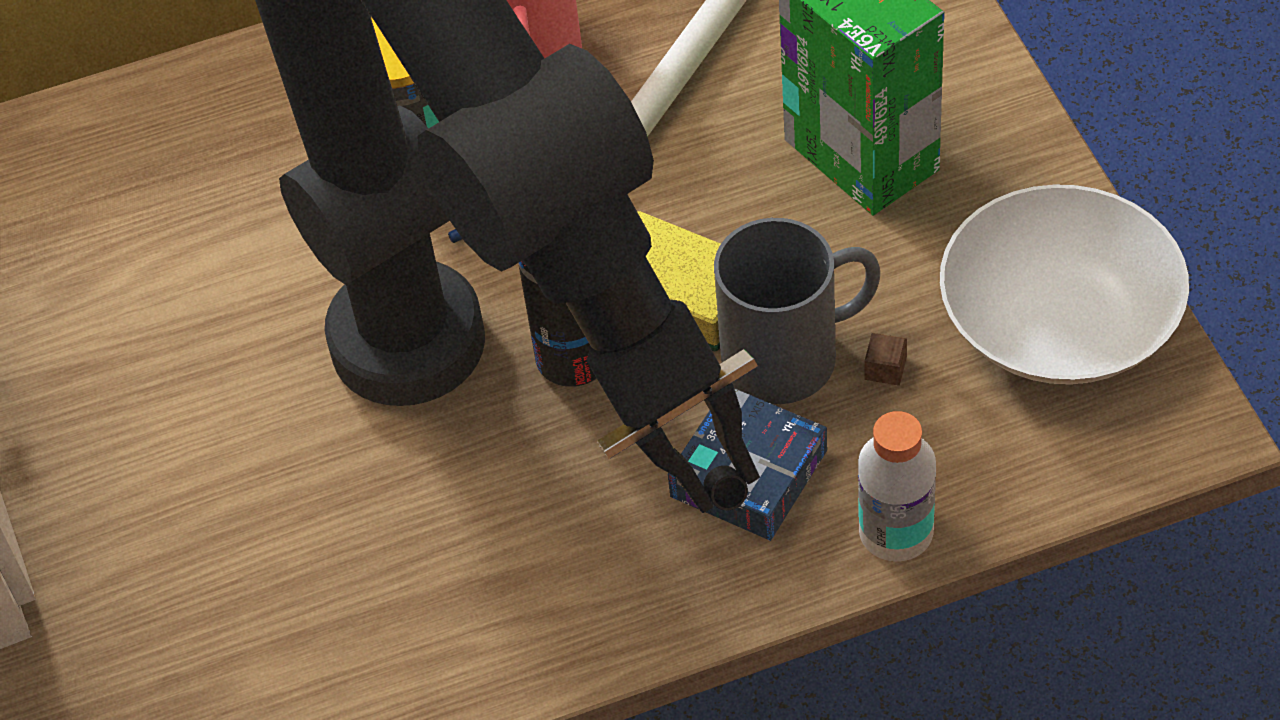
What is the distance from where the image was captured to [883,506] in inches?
65.01

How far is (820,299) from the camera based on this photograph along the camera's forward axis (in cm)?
170.9

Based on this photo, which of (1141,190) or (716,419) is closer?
(716,419)

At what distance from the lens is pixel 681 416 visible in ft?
5.844

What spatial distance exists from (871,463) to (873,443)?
13 millimetres

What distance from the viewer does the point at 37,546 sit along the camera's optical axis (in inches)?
69.14

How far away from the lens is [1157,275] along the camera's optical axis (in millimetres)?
1791

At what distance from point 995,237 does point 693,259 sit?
21.1 cm

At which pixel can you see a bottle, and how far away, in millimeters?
(896, 489), 1635 millimeters

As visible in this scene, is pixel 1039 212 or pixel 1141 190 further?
pixel 1141 190

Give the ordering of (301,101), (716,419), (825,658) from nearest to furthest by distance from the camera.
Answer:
(716,419) → (301,101) → (825,658)

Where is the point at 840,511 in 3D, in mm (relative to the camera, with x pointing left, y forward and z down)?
(-133, 1727, 100)

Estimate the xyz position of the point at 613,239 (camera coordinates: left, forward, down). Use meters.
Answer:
(0.014, 1.334, -0.062)

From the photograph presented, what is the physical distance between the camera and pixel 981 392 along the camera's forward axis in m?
1.775

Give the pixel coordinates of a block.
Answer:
(885, 359)

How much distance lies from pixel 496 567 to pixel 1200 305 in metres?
1.329

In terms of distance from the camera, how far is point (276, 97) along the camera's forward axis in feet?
6.505

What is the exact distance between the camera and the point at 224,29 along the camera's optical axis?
7.223 feet

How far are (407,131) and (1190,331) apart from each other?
0.554m
